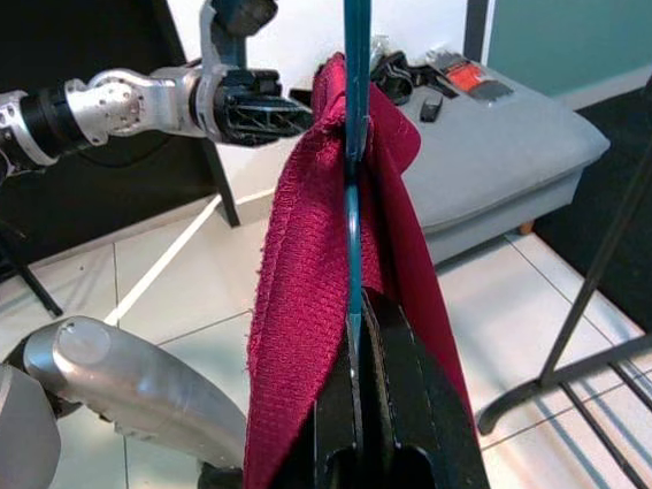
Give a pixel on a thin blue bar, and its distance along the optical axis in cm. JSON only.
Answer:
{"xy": [352, 140], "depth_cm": 10.5}

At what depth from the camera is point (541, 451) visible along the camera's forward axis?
91.5 cm

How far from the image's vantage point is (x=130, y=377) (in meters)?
0.458

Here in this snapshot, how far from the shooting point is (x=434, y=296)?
123 millimetres

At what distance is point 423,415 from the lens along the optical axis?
69mm

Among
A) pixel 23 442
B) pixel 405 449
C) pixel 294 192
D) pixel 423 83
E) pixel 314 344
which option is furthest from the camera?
pixel 423 83

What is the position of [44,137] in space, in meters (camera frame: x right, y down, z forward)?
(-0.245, -0.093, 0.392)

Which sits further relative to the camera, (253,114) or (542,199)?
(542,199)

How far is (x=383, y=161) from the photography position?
0.419 feet

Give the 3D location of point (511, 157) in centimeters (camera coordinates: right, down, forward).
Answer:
(40.0, -18.9, 99.7)

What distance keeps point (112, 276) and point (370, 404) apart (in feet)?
4.860

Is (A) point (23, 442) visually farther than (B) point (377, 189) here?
Yes

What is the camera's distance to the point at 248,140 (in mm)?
404

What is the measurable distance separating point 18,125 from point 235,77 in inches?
7.38

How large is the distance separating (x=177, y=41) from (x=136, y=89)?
0.763 m

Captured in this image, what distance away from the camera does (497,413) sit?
0.889m

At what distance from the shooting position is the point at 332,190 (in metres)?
0.109

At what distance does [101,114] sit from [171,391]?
292mm
